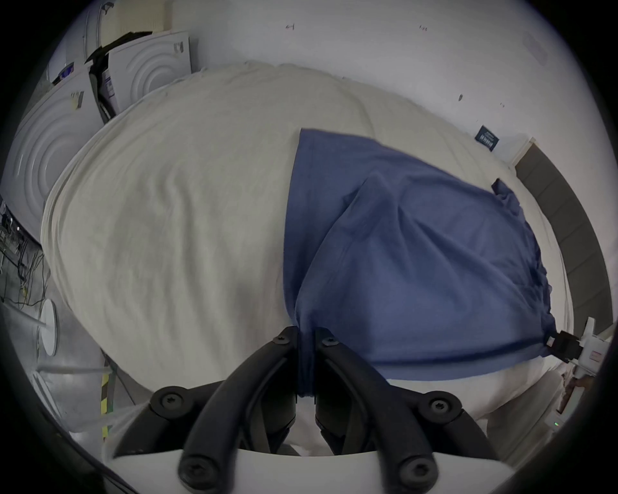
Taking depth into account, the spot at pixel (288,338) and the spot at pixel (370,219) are 5.5 in apart.
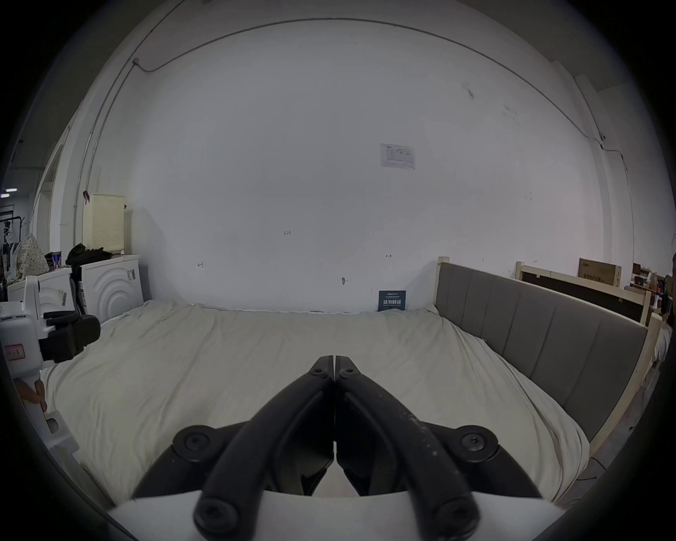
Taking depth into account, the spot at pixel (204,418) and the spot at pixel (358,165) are 52.8 in apart.
